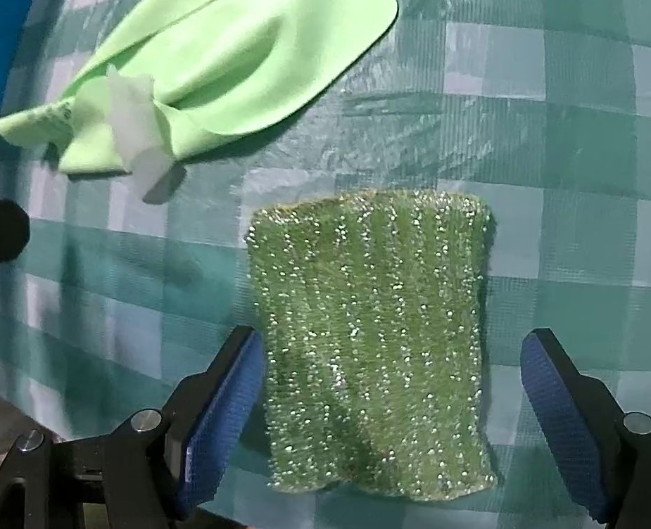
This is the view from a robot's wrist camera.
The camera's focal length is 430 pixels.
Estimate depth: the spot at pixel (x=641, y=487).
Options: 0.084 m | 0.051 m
0.051 m
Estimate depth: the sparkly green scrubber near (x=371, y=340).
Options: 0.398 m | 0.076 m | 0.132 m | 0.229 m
0.132 m
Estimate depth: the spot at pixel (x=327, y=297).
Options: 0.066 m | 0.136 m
0.136 m
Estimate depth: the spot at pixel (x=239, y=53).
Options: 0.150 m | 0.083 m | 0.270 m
0.150 m
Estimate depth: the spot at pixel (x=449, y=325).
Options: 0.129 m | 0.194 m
0.129 m
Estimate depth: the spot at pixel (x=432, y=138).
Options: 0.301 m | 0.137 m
0.137 m
